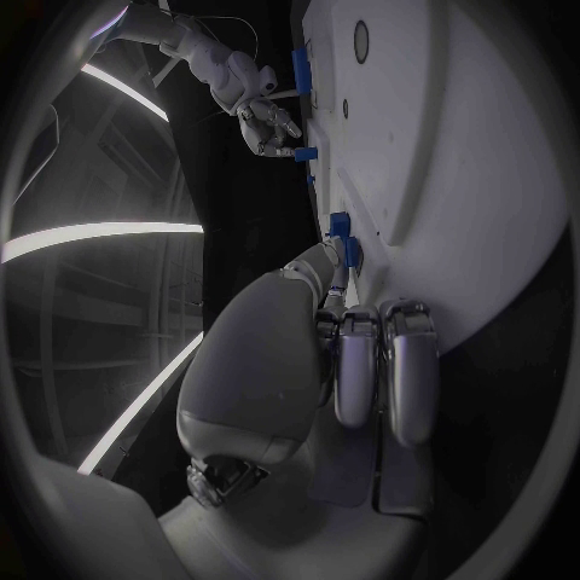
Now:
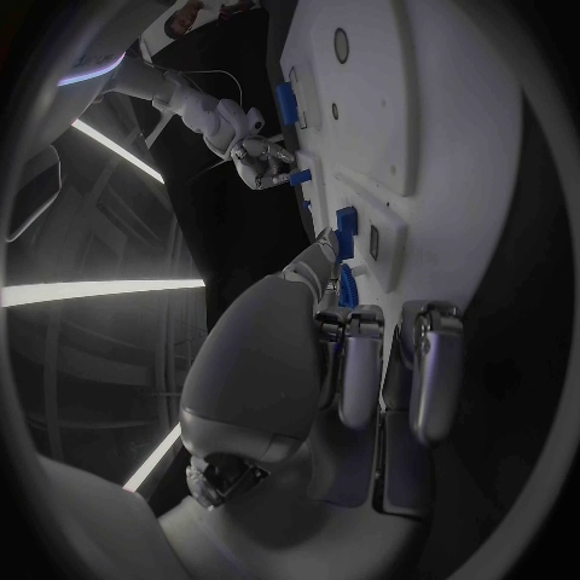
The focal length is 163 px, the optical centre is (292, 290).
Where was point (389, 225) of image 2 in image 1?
[373, 258]
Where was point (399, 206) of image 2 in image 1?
[385, 245]
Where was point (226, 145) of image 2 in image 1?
[233, 101]
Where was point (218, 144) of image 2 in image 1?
[224, 98]
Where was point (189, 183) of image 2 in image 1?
[195, 126]
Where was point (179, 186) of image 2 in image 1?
[185, 129]
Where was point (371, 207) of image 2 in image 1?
[362, 228]
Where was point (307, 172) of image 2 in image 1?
[314, 150]
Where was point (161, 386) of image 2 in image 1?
[154, 326]
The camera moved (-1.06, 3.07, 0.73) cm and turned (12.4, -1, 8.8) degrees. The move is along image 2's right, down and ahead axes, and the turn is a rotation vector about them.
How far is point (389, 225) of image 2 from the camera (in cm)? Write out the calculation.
Same point in image 1: (373, 258)
Lens distortion: too large to triangulate
Estimated depth ~ 9.3 cm
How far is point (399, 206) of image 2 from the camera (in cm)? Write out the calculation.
Same point in image 1: (385, 245)
Lens distortion: too large to triangulate
Estimated depth ~ 8.7 cm
